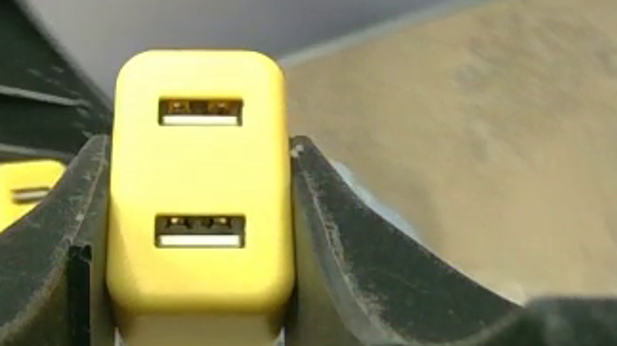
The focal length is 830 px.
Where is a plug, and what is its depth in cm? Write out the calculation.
Position in the image: (199, 186)
Edge pixels: (109, 208), (289, 208)
Apparent size = 289 - 109 = 180 px
Physical size ≈ 2.4 cm
Depth = focal length * physical size / apparent size = 830 * 2.4 / 180 = 11.1 cm
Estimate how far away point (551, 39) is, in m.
0.501
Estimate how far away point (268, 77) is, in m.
0.123
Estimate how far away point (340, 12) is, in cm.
59.8
